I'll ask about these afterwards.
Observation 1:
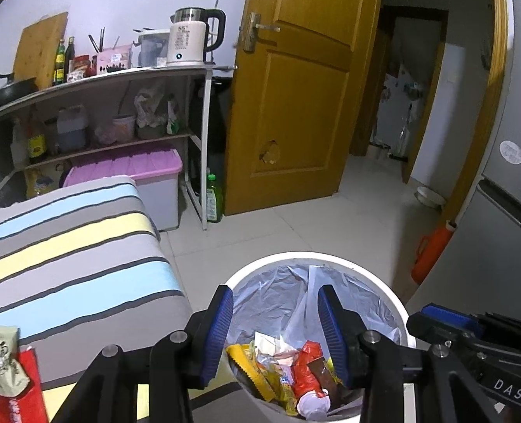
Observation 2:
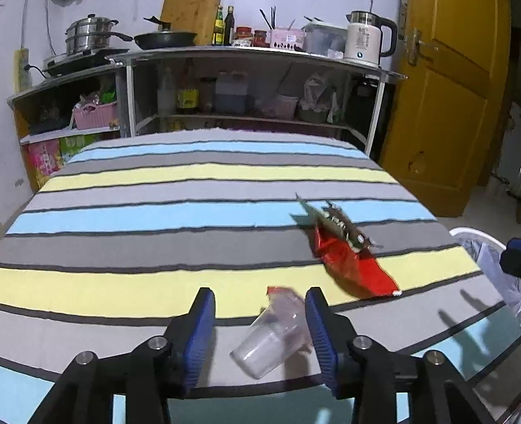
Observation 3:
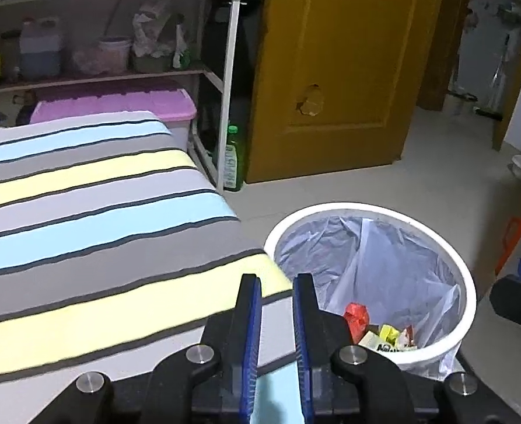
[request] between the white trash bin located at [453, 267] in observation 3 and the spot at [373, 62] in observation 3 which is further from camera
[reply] The spot at [373, 62] in observation 3.
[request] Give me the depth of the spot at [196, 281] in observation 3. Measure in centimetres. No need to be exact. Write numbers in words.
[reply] Twenty-seven centimetres.
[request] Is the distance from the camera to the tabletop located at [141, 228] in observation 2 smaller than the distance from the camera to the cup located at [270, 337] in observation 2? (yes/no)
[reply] No.
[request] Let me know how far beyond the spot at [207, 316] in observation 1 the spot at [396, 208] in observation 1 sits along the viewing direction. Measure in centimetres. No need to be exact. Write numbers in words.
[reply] One hundred fifty-three centimetres.
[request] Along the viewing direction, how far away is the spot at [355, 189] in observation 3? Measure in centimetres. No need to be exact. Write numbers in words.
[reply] One hundred forty-four centimetres.
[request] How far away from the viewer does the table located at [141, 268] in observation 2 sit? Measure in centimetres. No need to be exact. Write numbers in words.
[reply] Nineteen centimetres.
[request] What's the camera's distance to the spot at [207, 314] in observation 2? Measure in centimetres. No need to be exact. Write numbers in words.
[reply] Ten centimetres.
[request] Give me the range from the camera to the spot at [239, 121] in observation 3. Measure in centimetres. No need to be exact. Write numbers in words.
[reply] One hundred twenty-seven centimetres.
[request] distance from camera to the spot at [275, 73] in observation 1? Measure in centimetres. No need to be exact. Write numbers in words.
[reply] Ninety-three centimetres.
